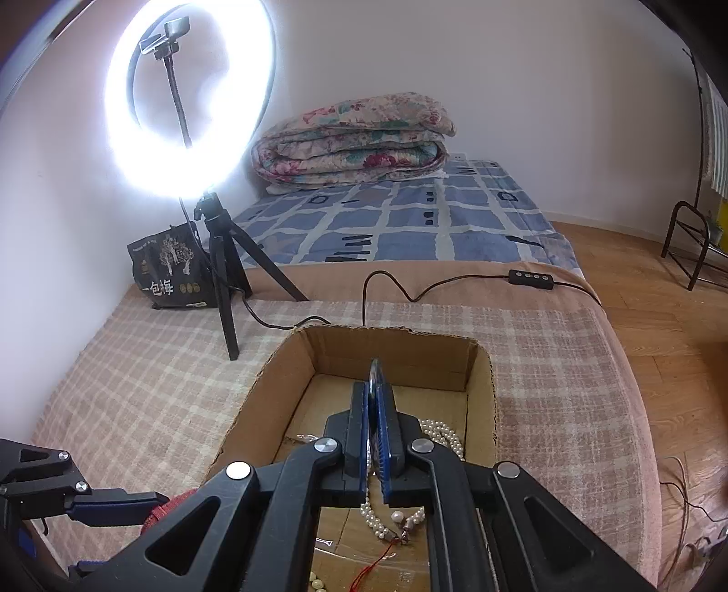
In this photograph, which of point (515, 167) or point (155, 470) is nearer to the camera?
point (155, 470)

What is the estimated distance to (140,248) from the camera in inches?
15.39

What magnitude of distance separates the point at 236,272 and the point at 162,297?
0.20m

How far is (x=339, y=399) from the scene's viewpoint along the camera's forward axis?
0.833 ft

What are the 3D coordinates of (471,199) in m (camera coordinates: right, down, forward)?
(0.291, -0.322, 0.688)

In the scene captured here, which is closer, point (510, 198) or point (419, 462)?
point (419, 462)

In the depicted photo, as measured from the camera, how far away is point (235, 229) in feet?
0.99

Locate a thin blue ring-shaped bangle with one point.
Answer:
[373, 378]

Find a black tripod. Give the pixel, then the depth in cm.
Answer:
[220,225], 28.7 cm

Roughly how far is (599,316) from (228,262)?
51.7 centimetres

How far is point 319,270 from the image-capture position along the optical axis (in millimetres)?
449

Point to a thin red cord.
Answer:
(371, 568)

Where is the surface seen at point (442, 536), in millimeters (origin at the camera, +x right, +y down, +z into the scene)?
(16, 47, 45)

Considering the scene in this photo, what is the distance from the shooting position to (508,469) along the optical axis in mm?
65

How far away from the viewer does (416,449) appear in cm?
7.7

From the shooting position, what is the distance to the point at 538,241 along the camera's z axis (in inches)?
18.37

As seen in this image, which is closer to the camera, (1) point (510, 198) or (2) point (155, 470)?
(2) point (155, 470)

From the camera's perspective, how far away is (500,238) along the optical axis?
0.49 meters

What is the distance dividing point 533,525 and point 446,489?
0.091ft

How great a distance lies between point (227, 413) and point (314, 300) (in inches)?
7.75
